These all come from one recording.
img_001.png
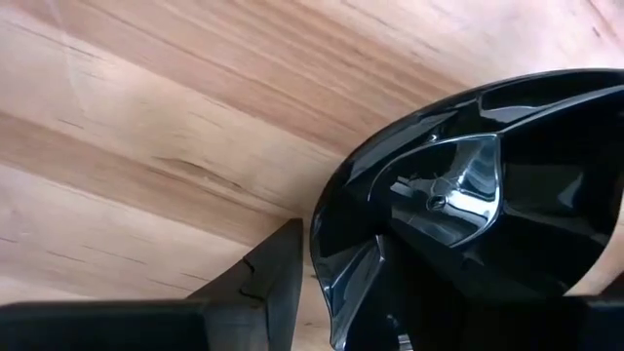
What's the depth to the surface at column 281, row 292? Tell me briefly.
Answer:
7.0 centimetres or so.
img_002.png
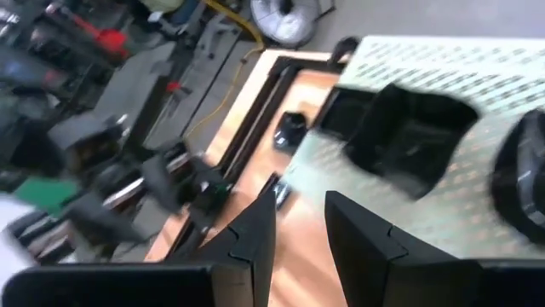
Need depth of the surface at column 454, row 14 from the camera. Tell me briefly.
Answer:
That's 142.2 centimetres.
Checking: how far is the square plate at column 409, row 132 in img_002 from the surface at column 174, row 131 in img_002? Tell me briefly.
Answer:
Somewhere around 315.7 centimetres.
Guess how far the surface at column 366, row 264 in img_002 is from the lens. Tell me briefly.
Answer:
Somewhere near 6.8 centimetres.
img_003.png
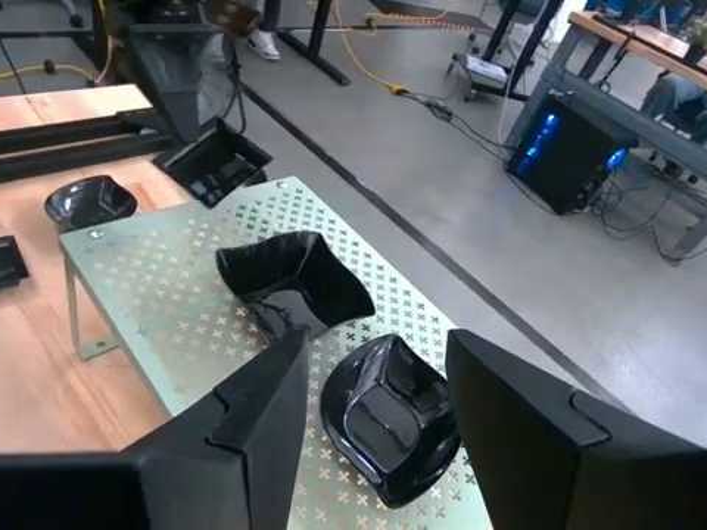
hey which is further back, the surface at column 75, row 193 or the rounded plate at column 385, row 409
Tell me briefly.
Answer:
I'd go with the surface at column 75, row 193.
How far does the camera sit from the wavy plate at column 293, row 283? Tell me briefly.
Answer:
I'd estimate 34.6 centimetres.
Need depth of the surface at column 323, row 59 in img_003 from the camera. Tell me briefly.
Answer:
It's 327.3 centimetres away.
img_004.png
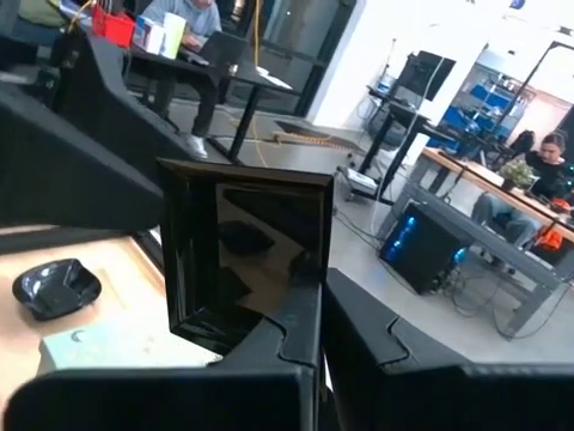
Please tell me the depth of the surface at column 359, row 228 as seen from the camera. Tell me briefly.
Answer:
Looks like 337.1 centimetres.
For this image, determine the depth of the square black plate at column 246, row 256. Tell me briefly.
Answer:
Its depth is about 12.2 centimetres.
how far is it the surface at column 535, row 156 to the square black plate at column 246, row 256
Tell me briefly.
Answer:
I get 366.7 centimetres.
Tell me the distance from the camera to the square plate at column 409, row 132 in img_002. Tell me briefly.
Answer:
About 25.3 centimetres from the camera.
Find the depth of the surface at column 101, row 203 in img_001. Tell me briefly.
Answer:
Roughly 9.9 centimetres from the viewpoint.
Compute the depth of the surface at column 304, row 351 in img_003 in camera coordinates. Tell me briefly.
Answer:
Maybe 9.7 centimetres.
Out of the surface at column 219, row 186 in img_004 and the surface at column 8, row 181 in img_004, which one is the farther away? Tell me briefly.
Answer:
It's the surface at column 219, row 186 in img_004.
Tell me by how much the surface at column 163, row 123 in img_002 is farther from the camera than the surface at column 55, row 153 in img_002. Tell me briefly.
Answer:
Around 312.2 centimetres, I think.
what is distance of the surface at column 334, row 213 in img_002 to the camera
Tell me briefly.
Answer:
Approximately 9.1 centimetres.
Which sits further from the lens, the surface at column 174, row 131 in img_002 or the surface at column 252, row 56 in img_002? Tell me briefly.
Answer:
That's the surface at column 174, row 131 in img_002.
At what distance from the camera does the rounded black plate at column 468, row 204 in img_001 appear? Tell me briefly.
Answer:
It's 10.0 centimetres away.
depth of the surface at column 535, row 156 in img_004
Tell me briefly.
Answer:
Its depth is about 313.6 centimetres.
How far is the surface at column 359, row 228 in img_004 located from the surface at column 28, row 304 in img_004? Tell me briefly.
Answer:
Best guess: 308.8 centimetres.
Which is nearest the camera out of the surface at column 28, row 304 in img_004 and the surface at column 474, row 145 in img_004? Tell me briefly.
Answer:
I'd say the surface at column 28, row 304 in img_004.
